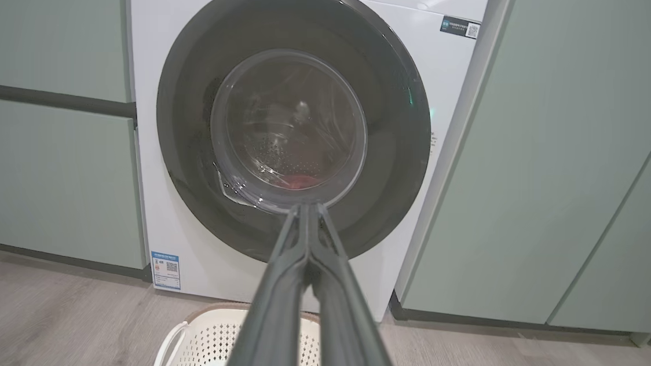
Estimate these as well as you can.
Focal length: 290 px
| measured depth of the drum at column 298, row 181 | 24.3 inches. |
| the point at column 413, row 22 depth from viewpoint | 18.5 inches. |
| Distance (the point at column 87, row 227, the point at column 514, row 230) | 39.0 inches. |
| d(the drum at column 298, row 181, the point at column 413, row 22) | 14.4 inches. |
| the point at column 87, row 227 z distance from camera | 25.6 inches. |
